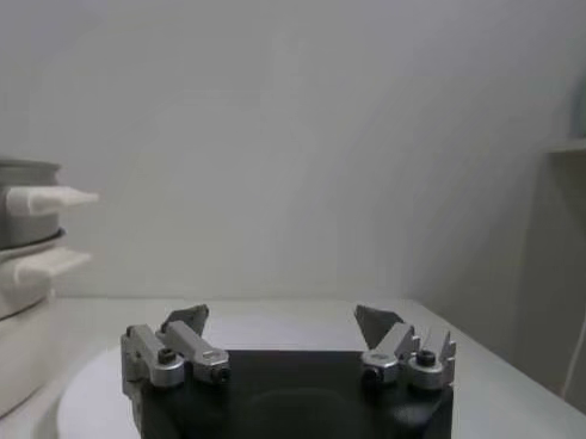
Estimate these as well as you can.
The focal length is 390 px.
[request] Say whether the spot at pixel (455, 180) is located less than 42 centimeters from the camera that shot this. (Y/N)
[reply] N
[request] How far does the spot at pixel (118, 323) sit from the spot at pixel (87, 54)?
[reply] 43.7 centimeters
[request] I want to know how far the spot at pixel (118, 323) is from the camera.
[reply] 54.3 centimeters
